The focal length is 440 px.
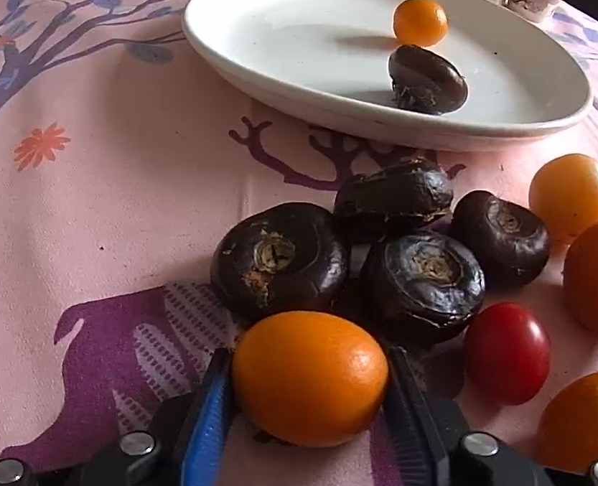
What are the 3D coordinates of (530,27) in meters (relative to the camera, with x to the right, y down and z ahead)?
(0.178, -0.168, 0.278)

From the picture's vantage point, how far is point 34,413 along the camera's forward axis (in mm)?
112

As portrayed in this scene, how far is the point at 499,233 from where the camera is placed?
14.8 centimetres

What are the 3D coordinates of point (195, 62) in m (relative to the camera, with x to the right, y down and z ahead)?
(-0.064, -0.111, 0.252)

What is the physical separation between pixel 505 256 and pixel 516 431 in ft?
0.198

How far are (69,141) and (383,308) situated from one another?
170 millimetres

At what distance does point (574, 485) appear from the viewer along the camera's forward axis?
0.211 ft

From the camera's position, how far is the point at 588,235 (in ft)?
0.452

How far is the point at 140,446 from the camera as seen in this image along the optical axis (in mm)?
74

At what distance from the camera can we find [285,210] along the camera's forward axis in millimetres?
146

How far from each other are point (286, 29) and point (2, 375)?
26.3 cm

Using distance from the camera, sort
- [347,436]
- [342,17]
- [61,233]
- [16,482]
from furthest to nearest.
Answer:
1. [342,17]
2. [61,233]
3. [347,436]
4. [16,482]

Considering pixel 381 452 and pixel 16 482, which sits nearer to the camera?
pixel 16 482

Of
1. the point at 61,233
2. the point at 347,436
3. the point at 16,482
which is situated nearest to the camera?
the point at 16,482

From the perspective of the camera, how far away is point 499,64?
279 millimetres

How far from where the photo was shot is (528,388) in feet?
0.372

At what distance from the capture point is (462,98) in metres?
0.195

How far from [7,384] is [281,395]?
3.72 inches

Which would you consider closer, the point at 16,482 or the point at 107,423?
the point at 16,482

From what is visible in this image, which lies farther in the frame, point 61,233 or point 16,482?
point 61,233

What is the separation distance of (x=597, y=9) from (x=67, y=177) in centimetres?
161.9

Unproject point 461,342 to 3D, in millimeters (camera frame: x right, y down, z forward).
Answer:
(55, 34, 141)

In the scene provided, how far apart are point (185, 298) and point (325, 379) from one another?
66 millimetres
